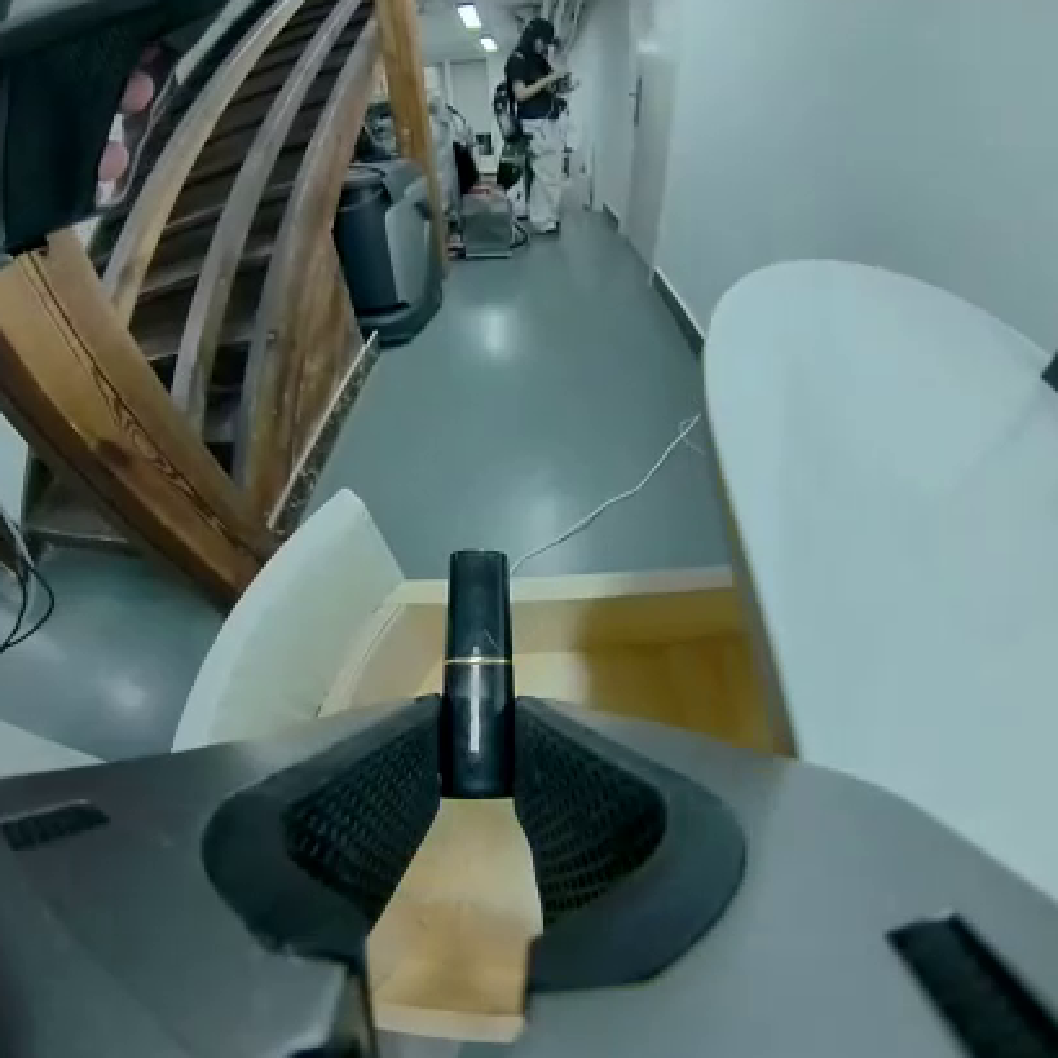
(1) Width of the black makeup tube greater than 40mm? True or false?
Solution: false
(2) How far into the scene is the black makeup tube, counting from the camera?
Solution: 115mm
